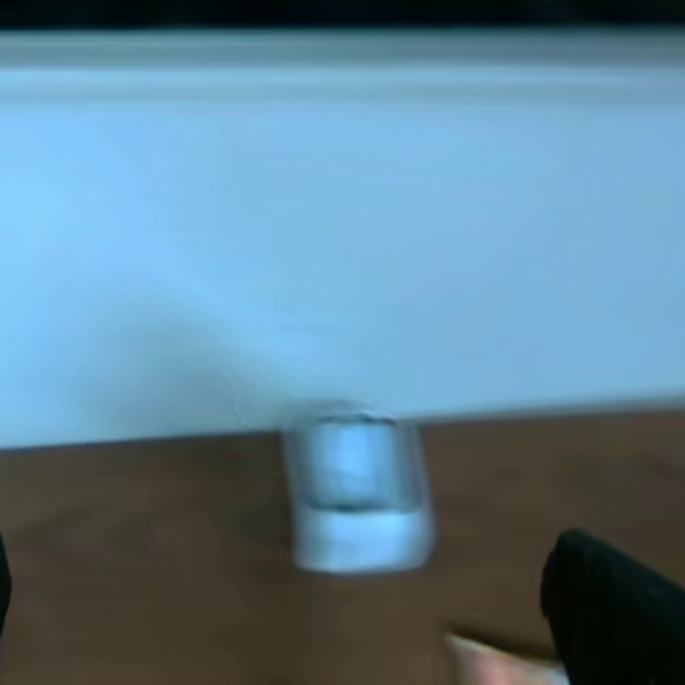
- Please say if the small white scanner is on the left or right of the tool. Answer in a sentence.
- To reach the small white scanner, the hand has to go right.
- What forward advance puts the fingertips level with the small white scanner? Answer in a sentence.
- For the fingertips to be even with the small white scanner, the arm must advance 14.2 in.
